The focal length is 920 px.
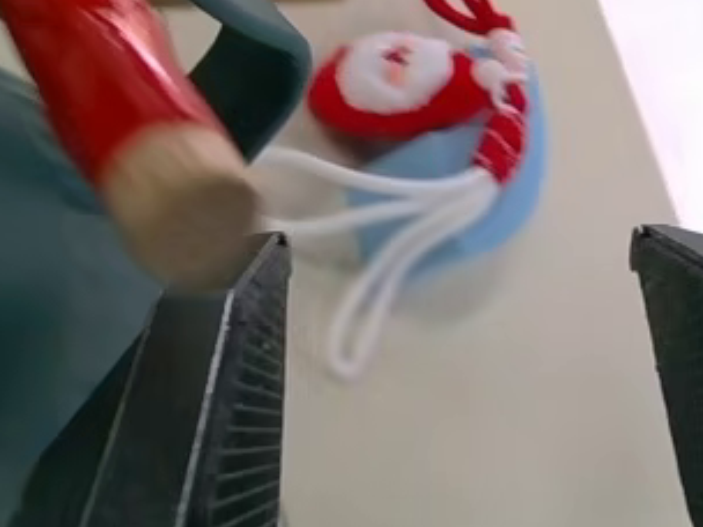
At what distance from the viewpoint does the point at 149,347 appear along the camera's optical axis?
0.244ft

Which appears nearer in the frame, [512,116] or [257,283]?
[257,283]

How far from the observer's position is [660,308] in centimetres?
9.4

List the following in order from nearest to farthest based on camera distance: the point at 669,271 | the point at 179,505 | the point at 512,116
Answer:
the point at 179,505 < the point at 669,271 < the point at 512,116

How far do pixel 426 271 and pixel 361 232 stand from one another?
3.3 cm

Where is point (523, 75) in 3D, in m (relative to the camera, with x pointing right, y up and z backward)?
(0.074, 0.081, -0.384)

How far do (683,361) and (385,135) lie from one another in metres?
0.283

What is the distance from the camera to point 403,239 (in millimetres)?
356

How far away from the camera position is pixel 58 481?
0.207 ft

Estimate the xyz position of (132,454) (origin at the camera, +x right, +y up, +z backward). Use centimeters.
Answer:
(-1.5, -1.3, -6.5)

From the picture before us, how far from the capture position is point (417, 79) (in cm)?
35.5

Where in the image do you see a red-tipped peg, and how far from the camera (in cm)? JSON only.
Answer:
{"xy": [89, 54], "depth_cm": 7.8}

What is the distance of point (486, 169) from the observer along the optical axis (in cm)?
36.2

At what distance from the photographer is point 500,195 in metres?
0.393

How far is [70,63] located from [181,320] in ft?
0.080

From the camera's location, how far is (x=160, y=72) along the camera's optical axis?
3.07 inches
